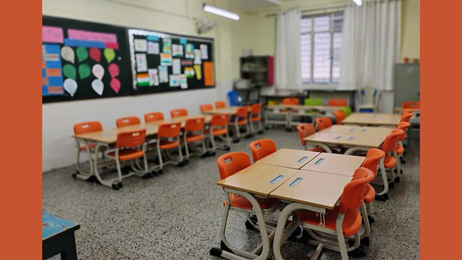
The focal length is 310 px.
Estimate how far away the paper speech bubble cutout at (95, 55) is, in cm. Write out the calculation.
Opposite edges: (96, 47), (96, 61)
True span: about 25.6 cm
Span in the image = 61 - 47 = 14 px
Distance from the camera = focal length * true span / span in the image = 310 * 25.6 / 14 = 566.9 cm
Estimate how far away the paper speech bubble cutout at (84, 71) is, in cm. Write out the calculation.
Opposite edges: (84, 63), (84, 78)
True span: about 27.0 cm
Span in the image = 78 - 63 = 15 px
Distance from the camera = focal length * true span / span in the image = 310 * 27.0 / 15 = 558.0 cm
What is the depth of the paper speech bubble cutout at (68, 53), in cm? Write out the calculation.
Opposite edges: (68, 46), (68, 61)
True span: about 26.6 cm
Span in the image = 61 - 46 = 15 px
Distance from the camera = focal length * true span / span in the image = 310 * 26.6 / 15 = 549.7 cm
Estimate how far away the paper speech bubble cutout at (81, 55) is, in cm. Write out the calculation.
Opposite edges: (80, 46), (80, 62)
True span: about 26.9 cm
Span in the image = 62 - 46 = 16 px
Distance from the camera = focal length * true span / span in the image = 310 * 26.9 / 16 = 521.2 cm
